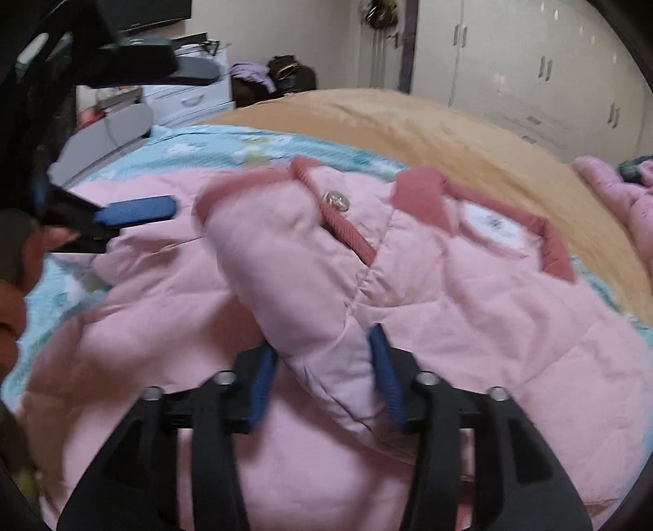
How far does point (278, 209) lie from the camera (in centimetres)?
10.9

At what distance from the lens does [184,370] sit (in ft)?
0.39

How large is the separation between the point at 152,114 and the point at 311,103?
2.734 ft

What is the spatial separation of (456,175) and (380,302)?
0.34 metres

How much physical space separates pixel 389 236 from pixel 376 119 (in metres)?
0.58

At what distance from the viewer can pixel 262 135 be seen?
1.364 ft

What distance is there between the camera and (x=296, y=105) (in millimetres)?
650

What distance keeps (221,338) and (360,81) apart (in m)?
3.35

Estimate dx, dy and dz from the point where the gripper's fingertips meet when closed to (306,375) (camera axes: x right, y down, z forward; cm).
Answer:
(-0.9, 0.8, -3.0)

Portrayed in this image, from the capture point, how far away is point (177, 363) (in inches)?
4.74

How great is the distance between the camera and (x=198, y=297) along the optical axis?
0.15 m

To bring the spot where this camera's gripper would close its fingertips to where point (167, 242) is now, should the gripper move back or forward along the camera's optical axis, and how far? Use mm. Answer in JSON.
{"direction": "forward", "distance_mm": 47}

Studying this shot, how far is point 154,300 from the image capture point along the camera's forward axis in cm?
14.5

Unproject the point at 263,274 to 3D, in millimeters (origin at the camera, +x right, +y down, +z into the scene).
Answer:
(-25, 2, 99)

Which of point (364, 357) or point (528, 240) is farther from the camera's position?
point (528, 240)

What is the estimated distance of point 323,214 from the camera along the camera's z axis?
12.5cm

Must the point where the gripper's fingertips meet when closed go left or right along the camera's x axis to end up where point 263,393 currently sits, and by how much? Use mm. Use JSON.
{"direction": "left", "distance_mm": 23}

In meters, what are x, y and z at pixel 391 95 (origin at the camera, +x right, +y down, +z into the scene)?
(0.338, -0.880, 1.019)

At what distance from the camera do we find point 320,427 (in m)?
0.11

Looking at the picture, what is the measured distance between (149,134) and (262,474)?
4.676 feet

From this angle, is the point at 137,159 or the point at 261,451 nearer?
the point at 261,451

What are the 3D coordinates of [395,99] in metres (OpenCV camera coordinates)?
(0.329, -0.781, 0.934)

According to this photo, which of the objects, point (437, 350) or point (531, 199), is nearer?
point (437, 350)

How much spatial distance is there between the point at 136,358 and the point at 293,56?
7.869ft

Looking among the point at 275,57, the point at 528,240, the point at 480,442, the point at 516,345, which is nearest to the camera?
the point at 480,442

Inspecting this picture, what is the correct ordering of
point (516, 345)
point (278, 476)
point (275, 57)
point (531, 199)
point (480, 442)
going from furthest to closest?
point (275, 57) → point (531, 199) → point (516, 345) → point (278, 476) → point (480, 442)

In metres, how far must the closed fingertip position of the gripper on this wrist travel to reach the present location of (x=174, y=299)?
0.11
